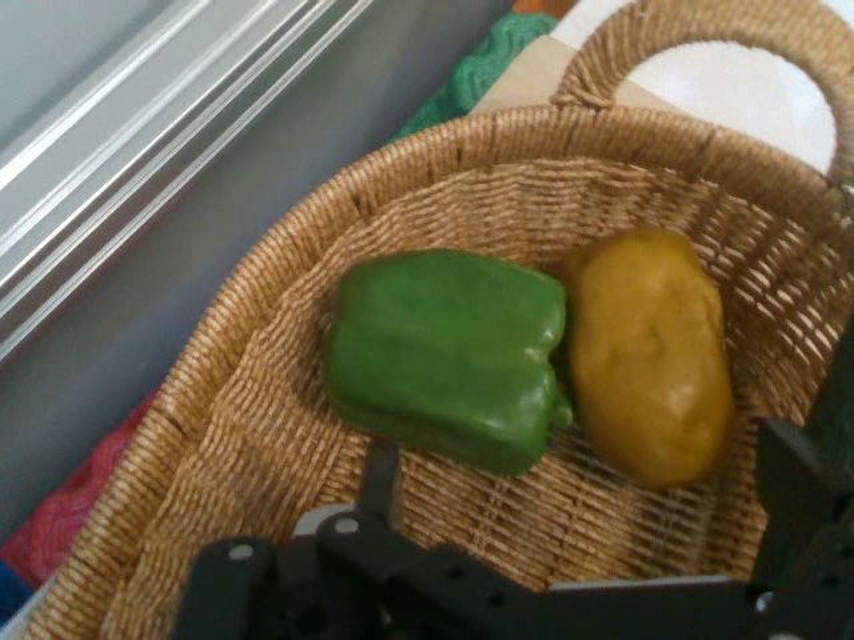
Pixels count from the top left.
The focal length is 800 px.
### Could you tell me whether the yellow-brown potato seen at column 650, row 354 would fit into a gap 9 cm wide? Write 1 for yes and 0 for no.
1

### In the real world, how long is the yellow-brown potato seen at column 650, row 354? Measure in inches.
It comes to about 3.6 in.

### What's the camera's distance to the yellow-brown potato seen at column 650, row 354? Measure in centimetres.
The depth is 26.6 cm.

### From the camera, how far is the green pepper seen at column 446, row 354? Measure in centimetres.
The camera is 25.4 cm from the green pepper seen at column 446, row 354.

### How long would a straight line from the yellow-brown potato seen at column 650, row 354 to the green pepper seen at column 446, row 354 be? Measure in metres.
Around 0.068 m, point to point.

